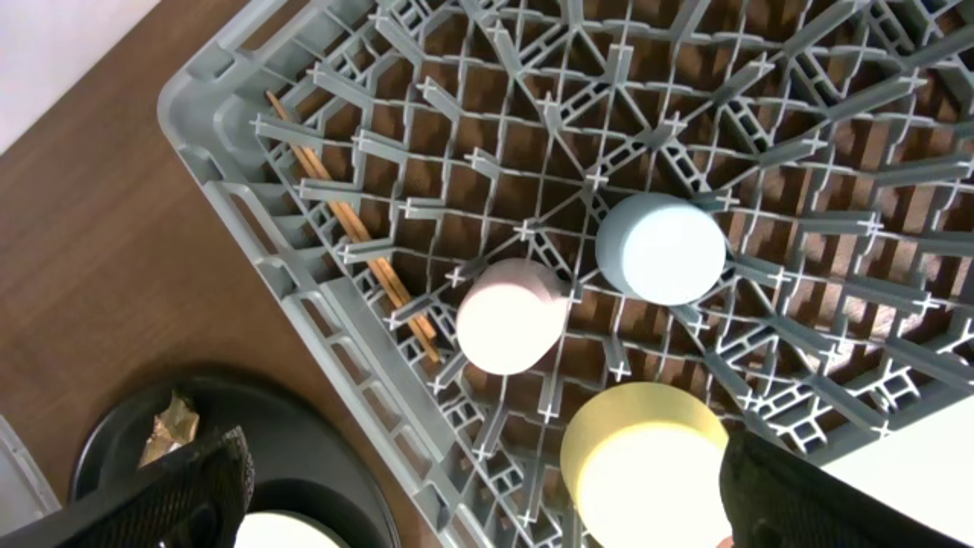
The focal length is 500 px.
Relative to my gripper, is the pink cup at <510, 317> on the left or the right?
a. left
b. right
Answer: b
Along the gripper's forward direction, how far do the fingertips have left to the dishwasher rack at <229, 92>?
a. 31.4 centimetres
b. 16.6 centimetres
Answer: a
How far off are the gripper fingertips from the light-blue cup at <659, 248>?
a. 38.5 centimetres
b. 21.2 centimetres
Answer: b
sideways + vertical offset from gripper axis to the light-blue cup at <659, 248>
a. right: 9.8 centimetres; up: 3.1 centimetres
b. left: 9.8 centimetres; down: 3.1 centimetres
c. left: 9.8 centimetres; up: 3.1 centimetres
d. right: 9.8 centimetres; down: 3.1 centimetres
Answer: d
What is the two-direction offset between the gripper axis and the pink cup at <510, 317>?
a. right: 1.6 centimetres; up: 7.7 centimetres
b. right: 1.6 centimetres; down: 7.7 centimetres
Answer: b
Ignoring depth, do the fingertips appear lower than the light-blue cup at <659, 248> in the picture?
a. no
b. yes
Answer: b
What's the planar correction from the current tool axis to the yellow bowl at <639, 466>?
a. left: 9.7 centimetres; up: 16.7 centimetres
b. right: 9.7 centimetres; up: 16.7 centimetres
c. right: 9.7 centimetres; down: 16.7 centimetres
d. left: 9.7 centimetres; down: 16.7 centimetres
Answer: c
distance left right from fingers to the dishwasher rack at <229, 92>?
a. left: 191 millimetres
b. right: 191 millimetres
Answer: a
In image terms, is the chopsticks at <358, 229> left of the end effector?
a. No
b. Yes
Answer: b
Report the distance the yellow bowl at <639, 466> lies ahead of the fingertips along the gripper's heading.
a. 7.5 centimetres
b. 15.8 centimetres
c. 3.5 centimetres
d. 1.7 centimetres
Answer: b
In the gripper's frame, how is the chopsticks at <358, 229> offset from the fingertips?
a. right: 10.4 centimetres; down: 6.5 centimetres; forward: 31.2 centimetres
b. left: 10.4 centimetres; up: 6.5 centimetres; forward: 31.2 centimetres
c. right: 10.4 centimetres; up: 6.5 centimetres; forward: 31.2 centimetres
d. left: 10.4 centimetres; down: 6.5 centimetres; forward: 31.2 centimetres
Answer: d
